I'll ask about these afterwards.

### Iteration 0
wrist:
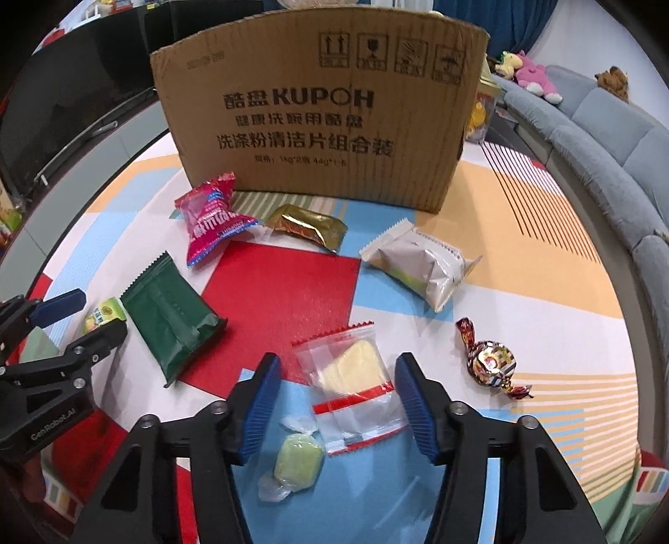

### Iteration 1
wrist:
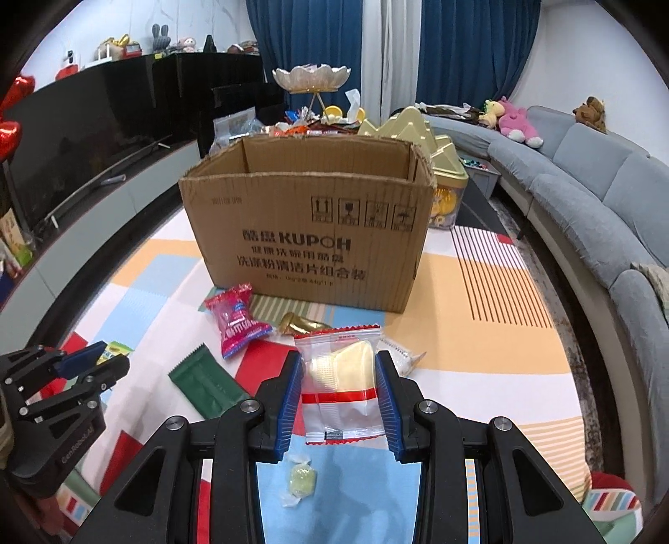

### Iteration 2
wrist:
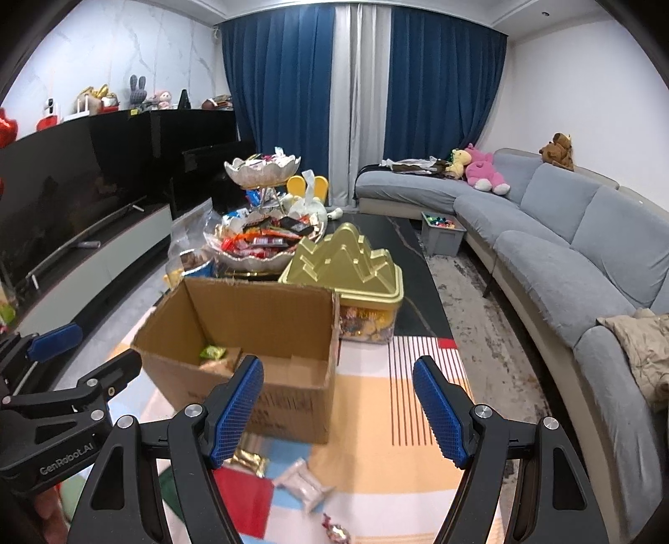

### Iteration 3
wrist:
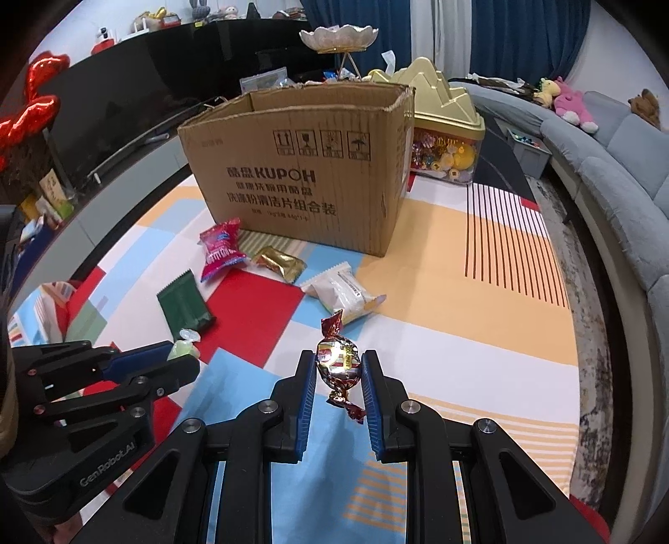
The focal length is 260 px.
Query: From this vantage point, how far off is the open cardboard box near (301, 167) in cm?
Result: 20.3 centimeters
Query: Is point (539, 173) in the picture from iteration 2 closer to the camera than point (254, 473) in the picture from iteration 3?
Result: no
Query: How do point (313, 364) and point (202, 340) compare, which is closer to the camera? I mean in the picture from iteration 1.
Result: point (313, 364)
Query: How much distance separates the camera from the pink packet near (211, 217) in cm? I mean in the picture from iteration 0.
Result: 15.7 centimeters
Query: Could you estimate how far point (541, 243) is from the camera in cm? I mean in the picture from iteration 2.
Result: 89.3 centimeters
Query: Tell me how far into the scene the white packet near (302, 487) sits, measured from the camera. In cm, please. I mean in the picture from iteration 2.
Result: 22.1 centimeters
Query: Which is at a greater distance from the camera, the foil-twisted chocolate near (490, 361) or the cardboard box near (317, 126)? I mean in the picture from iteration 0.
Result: the cardboard box
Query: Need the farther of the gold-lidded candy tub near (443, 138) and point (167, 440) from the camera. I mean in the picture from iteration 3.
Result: the gold-lidded candy tub near (443, 138)
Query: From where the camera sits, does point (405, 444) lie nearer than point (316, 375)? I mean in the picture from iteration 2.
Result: yes
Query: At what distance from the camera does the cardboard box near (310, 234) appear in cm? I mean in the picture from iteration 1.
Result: 22.0 centimeters
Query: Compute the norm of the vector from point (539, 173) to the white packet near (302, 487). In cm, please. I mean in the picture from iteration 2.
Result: 226.0 centimeters
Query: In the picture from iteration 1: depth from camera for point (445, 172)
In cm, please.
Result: 34.4 centimeters
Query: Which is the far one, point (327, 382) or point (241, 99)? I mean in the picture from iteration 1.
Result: point (241, 99)
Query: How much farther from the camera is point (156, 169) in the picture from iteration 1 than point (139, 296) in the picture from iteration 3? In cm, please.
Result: 83.1 centimeters
